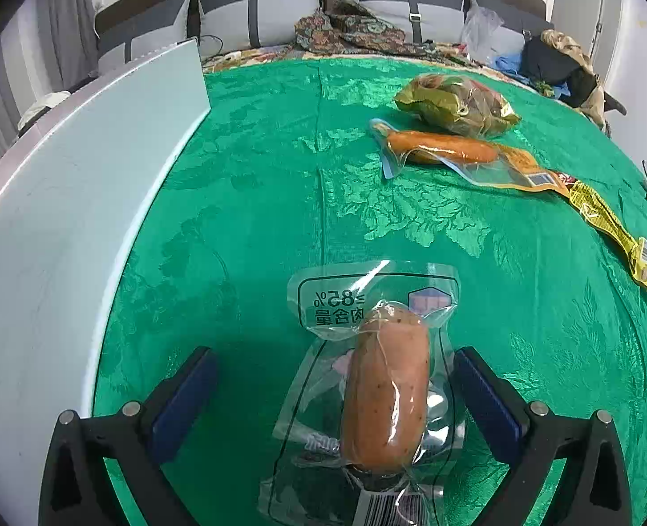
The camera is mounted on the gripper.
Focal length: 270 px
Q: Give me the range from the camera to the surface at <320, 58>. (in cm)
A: 68.0 centimetres
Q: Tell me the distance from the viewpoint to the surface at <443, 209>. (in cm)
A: 16.4 centimetres
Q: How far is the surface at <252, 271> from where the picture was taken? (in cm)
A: 14.2 centimetres
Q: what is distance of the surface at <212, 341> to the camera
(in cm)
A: 11.9 centimetres
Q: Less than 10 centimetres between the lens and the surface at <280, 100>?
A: No
